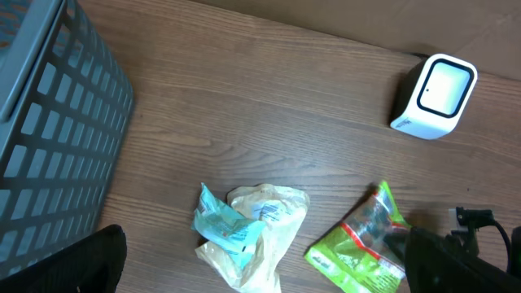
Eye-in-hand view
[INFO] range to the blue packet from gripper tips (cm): 29.7
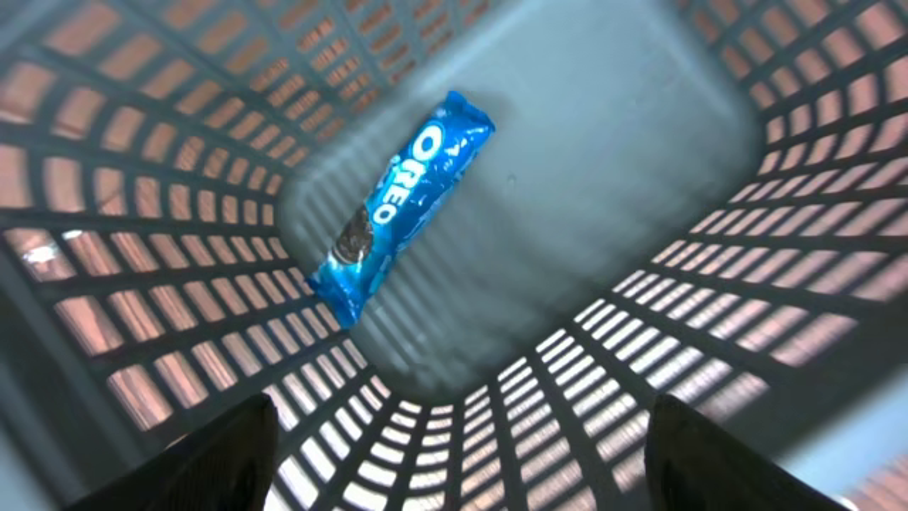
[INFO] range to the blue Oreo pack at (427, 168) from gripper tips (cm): 27.0
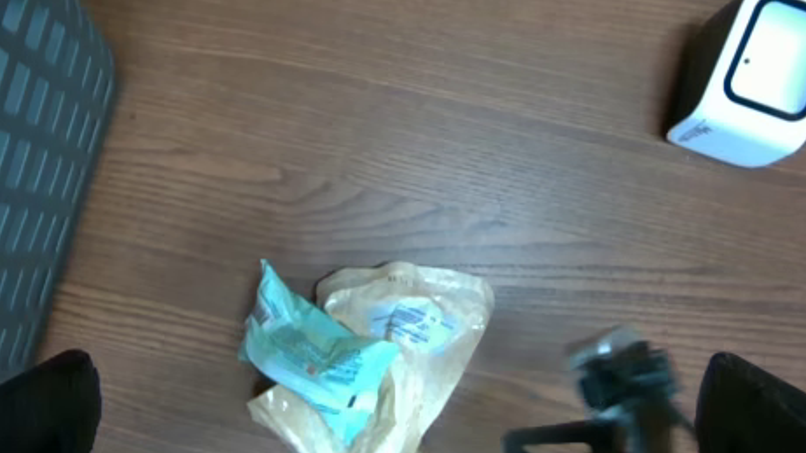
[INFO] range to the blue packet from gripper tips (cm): 29.3
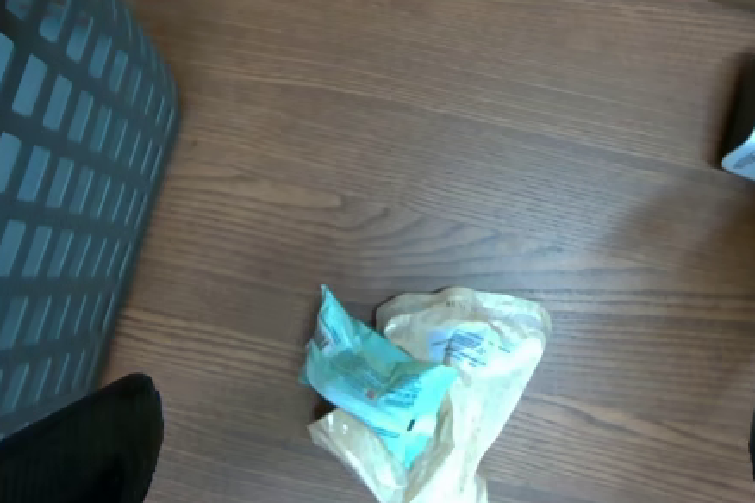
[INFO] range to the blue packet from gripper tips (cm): 29.1
